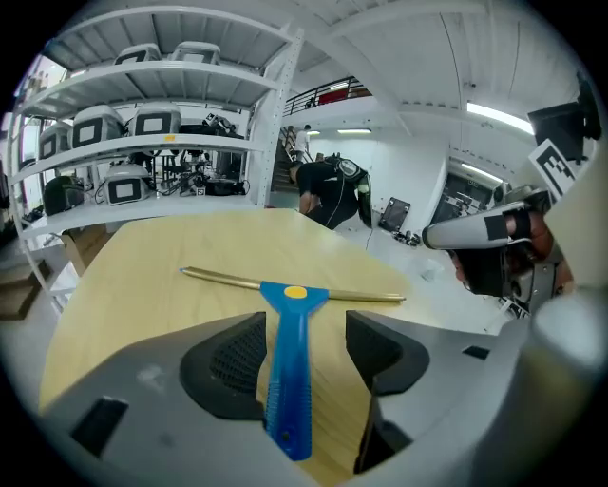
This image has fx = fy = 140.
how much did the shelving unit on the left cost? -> i can't tell the shelving unit's price from a photo.
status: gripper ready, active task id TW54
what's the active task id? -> it's TW54
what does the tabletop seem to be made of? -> wood, or something wood-look
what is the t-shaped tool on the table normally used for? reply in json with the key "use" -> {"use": "wiping water off windows and other smooth surfaces"}
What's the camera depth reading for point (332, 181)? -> 111.3 centimetres
